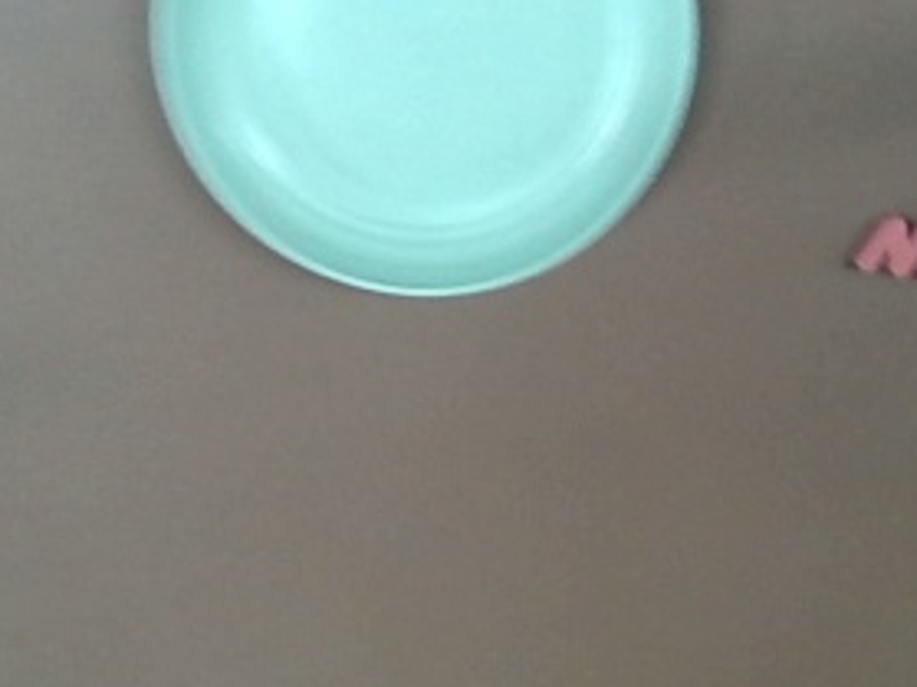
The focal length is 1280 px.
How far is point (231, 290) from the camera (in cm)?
53.6
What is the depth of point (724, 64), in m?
0.499
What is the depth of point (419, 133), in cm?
50.5
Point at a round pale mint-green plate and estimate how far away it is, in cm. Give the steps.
Position in the image: (422, 11)
Edges: (152, 26), (695, 26)
Apparent size = 695 − 152 = 543 px
True size ≈ 20.0 cm
Depth = focal length × true size ÷ apparent size = 1280 × 20.0 ÷ 543 = 47.1 cm
